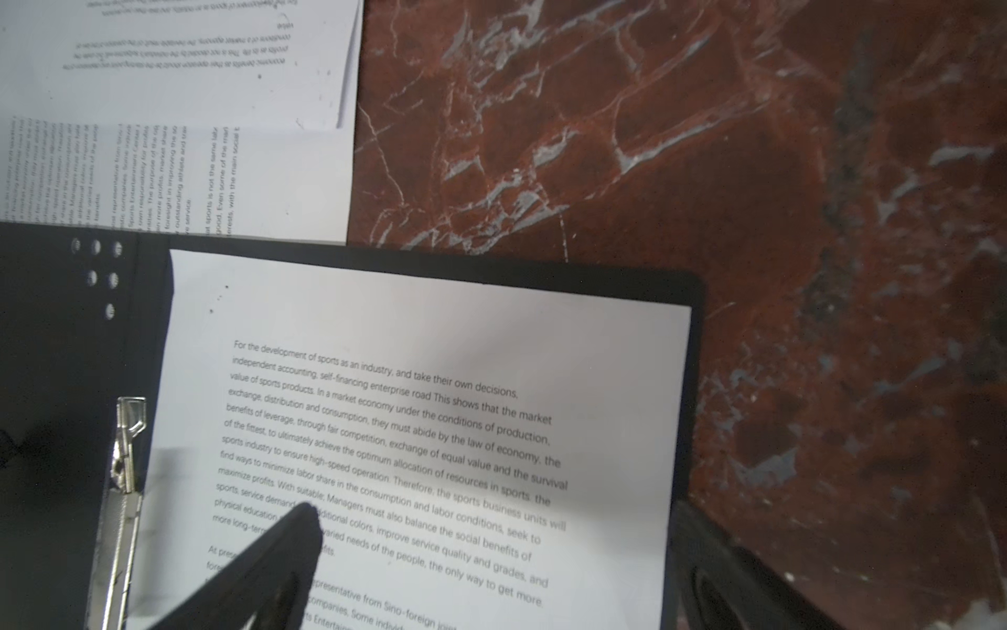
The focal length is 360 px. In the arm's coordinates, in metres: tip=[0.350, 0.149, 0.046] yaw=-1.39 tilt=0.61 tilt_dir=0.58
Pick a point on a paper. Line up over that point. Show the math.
Paper: pixel (467, 416)
Going straight down, the gripper lands at: (510, 479)
Gap right in the picture: about -0.016 m
Gap up in the picture: about 0.019 m
Picture right, in the arm's axes = (cos(yaw), sin(yaw)) = (cos(-1.39), sin(-1.39)) = (0.180, -0.984)
Picture up, in the arm's axes = (-sin(yaw), cos(yaw)) = (0.984, 0.180)
Move = gap right * picture right + gap up * picture up = -0.016 * (0.180, -0.984) + 0.019 * (0.984, 0.180) = (0.016, 0.019) m
New position = tip + move = (0.350, 0.149) + (0.016, 0.019) = (0.366, 0.168) m
Length of the move = sqrt(0.016^2 + 0.019^2) = 0.025 m
Lined up to begin with (within 0.02 m)? 0.025 >= 0.02, so no
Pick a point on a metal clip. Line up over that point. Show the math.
Metal clip: pixel (120, 508)
Going straight down, the gripper lands at: (510, 479)
Gap right in the picture: about -0.188 m
Gap up in the picture: about -0.028 m
Picture right, in the arm's axes = (cos(yaw), sin(yaw)) = (cos(-1.39), sin(-1.39)) = (0.180, -0.984)
Picture up, in the arm's axes = (-sin(yaw), cos(yaw)) = (0.984, 0.180)
Move = gap right * picture right + gap up * picture up = -0.188 * (0.180, -0.984) + (-0.028) * (0.984, 0.180) = (-0.061, 0.180) m
New position = tip + move = (0.350, 0.149) + (-0.061, 0.180) = (0.289, 0.329) m
Length of the move = sqrt((-0.061)^2 + 0.180^2) = 0.190 m
Lined up to begin with (within 0.02 m)? 0.190 >= 0.02, so no
